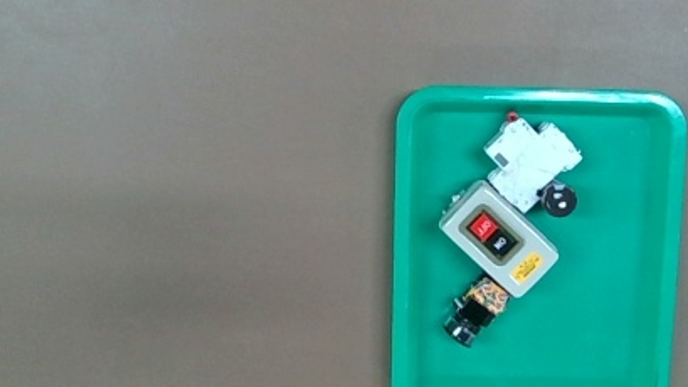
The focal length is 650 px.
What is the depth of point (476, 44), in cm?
60.0
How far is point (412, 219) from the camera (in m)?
0.60
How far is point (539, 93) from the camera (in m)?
0.59
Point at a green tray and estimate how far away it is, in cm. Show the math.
Pixel: (584, 342)
Opposite edges: (394, 258), (677, 266)
Apparent span = √((677 − 394)² + (266 − 258)²) = 283 px
Physical span ≈ 26.2 cm
Distance from the camera = focal length × physical span ÷ apparent span = 650 × 26.2 ÷ 283 = 60.2 cm
